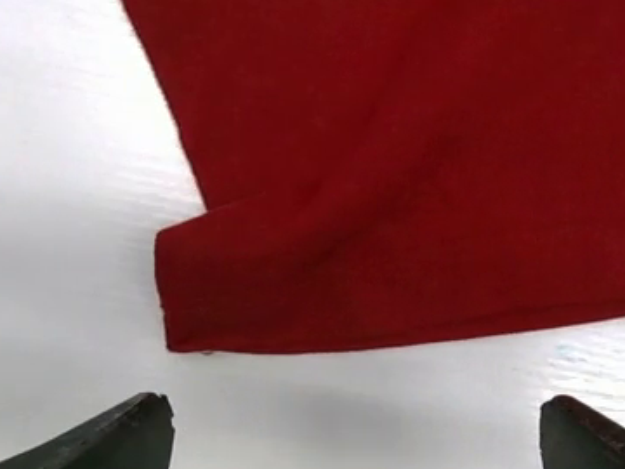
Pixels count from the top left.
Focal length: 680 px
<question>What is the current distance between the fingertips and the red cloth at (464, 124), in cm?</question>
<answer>10.0cm</answer>
